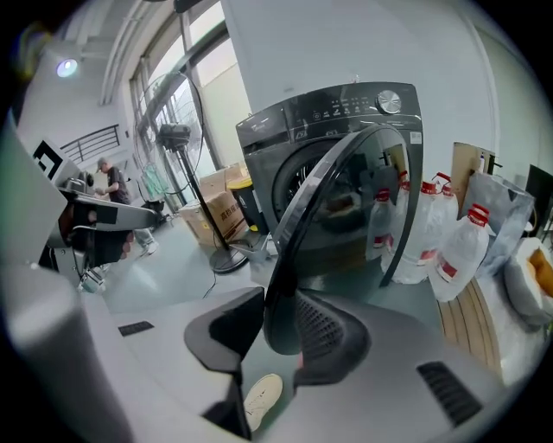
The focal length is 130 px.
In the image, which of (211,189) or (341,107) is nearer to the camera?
(341,107)

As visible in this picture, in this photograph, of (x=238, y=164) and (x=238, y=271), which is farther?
(x=238, y=164)

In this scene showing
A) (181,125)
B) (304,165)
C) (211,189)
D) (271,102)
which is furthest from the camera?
(211,189)

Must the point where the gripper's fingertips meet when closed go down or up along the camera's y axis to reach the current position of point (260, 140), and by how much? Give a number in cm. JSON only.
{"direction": "up", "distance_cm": 33.3}

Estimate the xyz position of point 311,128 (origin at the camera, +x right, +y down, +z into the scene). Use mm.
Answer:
(95, -267, 327)

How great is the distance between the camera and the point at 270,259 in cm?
104.1

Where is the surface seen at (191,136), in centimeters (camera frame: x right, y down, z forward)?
(-147.7, -143.1, 174.7)

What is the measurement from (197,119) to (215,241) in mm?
1902

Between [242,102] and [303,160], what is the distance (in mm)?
1603

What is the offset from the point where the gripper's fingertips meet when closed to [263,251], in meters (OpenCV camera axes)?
(-0.104, 0.177, 0.862)

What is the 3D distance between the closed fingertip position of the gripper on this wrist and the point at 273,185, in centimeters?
43.3

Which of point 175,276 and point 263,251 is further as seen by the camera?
point 175,276

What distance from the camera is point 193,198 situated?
2611 mm

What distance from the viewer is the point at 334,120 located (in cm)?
29.1

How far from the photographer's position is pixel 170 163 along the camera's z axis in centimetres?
222.0

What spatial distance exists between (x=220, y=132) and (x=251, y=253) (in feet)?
5.699

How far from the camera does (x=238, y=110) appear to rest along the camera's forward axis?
1320mm

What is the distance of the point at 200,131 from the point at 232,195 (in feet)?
4.327

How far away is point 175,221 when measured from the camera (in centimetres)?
273.1

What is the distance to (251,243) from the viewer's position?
130.8 cm

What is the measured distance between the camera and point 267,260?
40.93 inches

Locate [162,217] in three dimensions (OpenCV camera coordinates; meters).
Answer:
(-3.337, -0.092, 3.052)

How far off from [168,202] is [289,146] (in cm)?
422.0

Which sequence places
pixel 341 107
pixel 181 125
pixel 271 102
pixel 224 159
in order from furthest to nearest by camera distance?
1. pixel 224 159
2. pixel 271 102
3. pixel 181 125
4. pixel 341 107

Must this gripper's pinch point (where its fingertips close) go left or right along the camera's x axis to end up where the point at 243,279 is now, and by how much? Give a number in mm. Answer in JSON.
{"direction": "left", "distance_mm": 264}

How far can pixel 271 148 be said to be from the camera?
1.354ft

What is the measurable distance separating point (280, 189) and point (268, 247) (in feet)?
2.162
